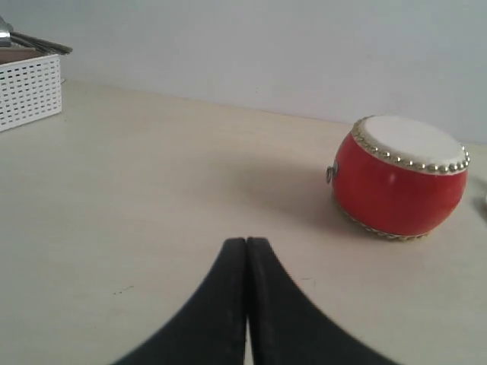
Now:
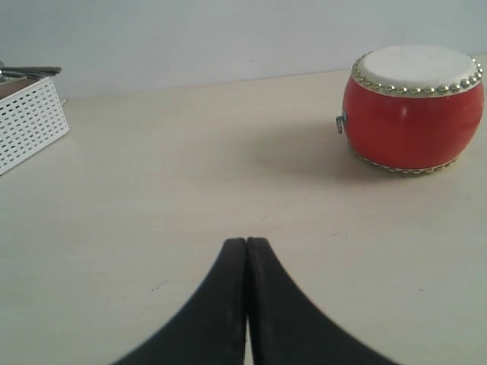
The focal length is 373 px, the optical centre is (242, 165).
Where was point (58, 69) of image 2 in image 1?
[69, 50]
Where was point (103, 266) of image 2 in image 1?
[69, 258]
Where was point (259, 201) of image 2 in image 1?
[238, 229]
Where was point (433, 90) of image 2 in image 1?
[424, 166]
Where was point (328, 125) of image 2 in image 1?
[318, 172]
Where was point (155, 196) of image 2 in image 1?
[136, 199]
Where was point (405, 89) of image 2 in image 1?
[398, 159]
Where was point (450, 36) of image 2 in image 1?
[441, 118]
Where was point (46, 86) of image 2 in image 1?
[51, 62]
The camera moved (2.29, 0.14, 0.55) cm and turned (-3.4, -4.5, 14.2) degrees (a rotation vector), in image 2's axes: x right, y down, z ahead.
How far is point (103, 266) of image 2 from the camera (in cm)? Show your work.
In image 1: (69, 258)
Lens distortion: small
Corrected for the turn = (69, 258) rotated by (3.4, 4.5, -14.2) degrees = (129, 267)
Parallax in x = 129 - 103 = 26 px
Pixels from centre = 129 - 242 = -113 px
Depth = (focal length · move right - pixels from centre · move ahead) / parallax = (373 · 2.29 - (-113) · 0.55) / 26 = (854.17 - (-62.15)) / 26 = 916.32 / 26 = 35.2 cm
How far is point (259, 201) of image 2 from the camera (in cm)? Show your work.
In image 1: (238, 229)
Lens distortion: small
Corrected for the turn = (238, 229) rotated by (3.4, 4.5, -14.2) degrees = (280, 202)
Parallax in x = 280 - 259 = 21 px
Pixels from centre = 280 - 242 = 38 px
Depth = (focal length · move right - pixels from centre · move ahead) / parallax = (373 · 2.29 - 38 · 0.55) / 21 = (854.17 - 20.9) / 21 = 833.27 / 21 = 39.7 cm
